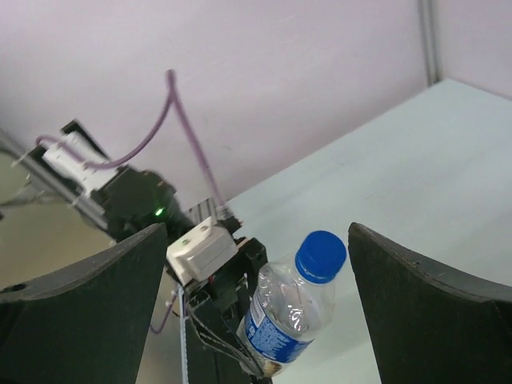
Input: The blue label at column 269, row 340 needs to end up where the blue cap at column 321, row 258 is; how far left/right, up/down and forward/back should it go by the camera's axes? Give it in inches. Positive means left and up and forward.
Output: -1.2, 3.5, -3.0
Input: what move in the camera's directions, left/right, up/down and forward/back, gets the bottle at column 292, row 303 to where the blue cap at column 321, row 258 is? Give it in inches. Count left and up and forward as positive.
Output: -0.6, 1.7, -1.5
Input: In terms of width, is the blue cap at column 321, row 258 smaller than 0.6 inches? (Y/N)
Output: N.
